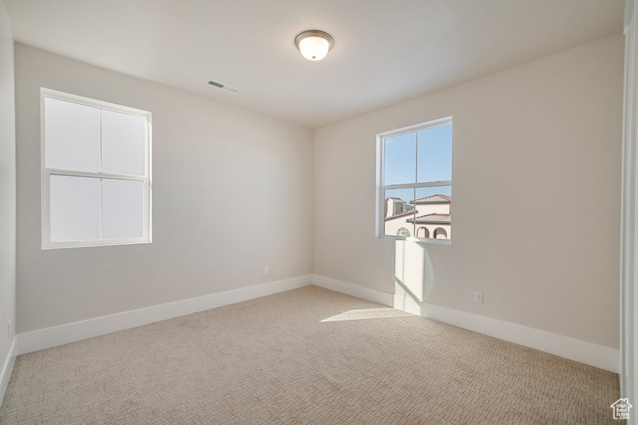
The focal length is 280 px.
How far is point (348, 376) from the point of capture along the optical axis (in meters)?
2.24

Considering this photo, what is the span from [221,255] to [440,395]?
10.1ft

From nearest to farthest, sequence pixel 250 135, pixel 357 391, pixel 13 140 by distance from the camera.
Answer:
pixel 357 391
pixel 13 140
pixel 250 135

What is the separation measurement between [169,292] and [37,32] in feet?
9.27

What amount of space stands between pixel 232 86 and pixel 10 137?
82.1 inches

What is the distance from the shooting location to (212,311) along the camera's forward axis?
3.70 metres

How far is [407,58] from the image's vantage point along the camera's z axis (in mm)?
2709

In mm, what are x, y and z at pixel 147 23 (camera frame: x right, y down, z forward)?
(-1403, -1549, 2273)

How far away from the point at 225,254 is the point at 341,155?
7.99 ft

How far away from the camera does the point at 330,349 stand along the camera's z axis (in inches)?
106

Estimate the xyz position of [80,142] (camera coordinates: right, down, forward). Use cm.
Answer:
(-255, -75, 296)

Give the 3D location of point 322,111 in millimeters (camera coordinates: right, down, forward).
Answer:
(52, -1534, 4211)

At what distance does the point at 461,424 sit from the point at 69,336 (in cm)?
355

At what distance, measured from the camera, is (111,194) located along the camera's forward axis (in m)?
3.14

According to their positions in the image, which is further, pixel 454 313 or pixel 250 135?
pixel 250 135

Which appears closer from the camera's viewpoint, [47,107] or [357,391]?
[357,391]

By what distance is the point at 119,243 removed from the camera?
318 centimetres

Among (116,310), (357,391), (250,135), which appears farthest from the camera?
(250,135)

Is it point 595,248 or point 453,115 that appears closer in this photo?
point 595,248

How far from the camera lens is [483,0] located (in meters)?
1.98

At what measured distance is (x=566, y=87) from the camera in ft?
8.41

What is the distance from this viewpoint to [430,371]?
2.32m

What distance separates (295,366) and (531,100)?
133 inches
